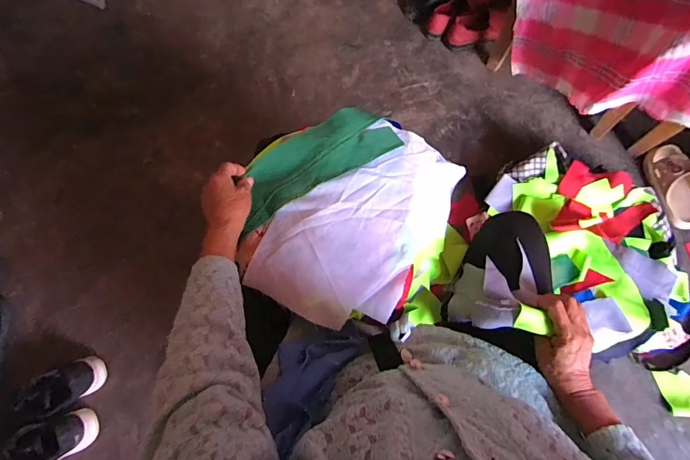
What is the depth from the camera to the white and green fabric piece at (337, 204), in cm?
60.6
